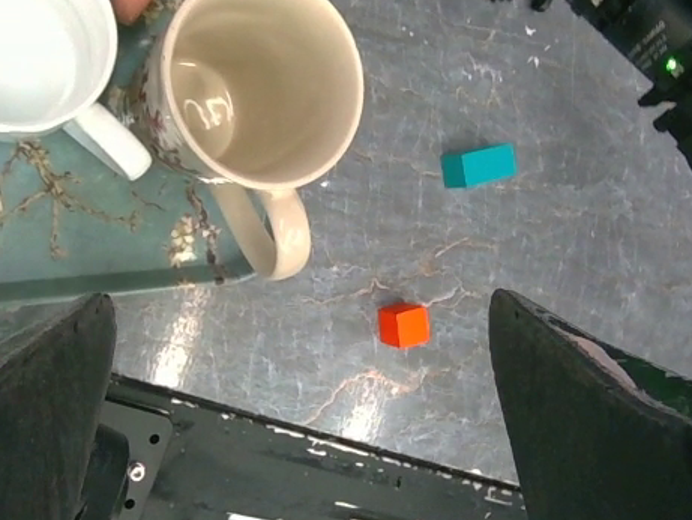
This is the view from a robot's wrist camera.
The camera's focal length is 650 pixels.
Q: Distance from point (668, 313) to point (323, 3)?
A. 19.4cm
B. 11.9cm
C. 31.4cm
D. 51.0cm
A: D
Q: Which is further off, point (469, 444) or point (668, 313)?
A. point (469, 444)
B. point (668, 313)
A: B
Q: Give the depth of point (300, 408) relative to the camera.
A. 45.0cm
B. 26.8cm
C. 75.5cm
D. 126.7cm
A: A
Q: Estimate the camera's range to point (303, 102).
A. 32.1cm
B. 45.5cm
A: A
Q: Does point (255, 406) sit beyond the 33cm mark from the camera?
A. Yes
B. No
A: A
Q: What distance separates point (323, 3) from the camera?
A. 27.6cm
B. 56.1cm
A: A
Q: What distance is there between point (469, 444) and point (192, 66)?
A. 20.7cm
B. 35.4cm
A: B
